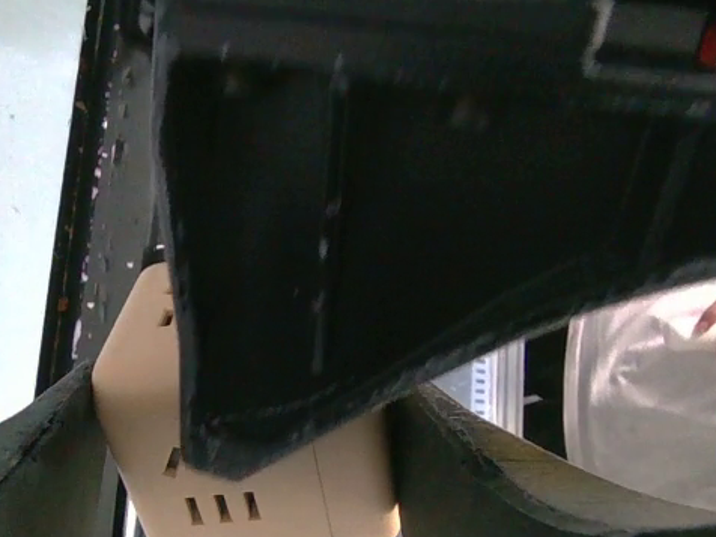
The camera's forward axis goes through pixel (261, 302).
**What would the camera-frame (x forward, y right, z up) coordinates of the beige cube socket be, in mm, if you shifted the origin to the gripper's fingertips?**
[-16, 13, -24]

